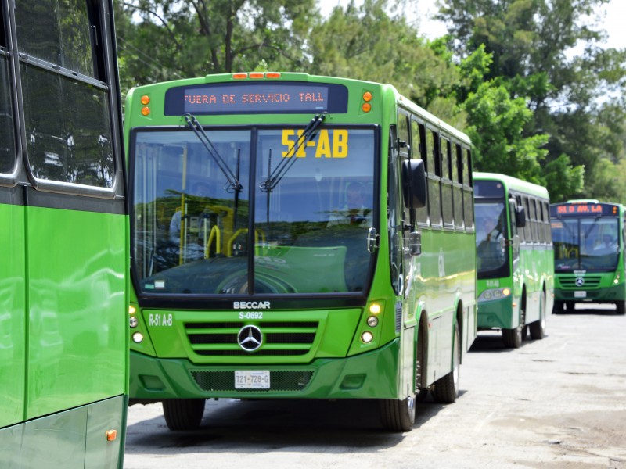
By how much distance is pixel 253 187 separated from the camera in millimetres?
10969

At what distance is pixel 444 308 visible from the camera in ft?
45.6

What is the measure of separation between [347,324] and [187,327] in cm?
137

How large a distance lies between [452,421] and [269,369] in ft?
8.84

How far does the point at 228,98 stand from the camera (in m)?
11.3

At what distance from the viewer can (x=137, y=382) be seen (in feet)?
36.2

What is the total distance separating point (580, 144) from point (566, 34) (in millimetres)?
5280

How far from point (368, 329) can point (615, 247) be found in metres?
27.0

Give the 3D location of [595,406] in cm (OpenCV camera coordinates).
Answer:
(305, 186, 1401)

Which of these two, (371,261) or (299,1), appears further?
(299,1)

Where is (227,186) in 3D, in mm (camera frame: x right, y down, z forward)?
(-728, -409, 11000)

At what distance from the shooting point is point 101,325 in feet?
20.5

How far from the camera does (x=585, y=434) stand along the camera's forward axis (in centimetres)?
1181

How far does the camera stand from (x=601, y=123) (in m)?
62.3

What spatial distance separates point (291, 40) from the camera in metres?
35.7

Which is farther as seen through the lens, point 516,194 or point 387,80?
point 387,80

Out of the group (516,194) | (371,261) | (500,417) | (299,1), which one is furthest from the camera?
(299,1)

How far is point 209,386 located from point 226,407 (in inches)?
131

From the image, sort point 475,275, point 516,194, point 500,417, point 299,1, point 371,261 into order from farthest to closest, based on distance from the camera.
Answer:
point 299,1
point 516,194
point 475,275
point 500,417
point 371,261

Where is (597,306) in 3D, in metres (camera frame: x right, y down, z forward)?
(9.71, 2.47, 44.22)

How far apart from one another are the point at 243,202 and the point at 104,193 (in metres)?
4.62

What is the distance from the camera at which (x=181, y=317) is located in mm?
10961

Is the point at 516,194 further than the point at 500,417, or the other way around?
the point at 516,194
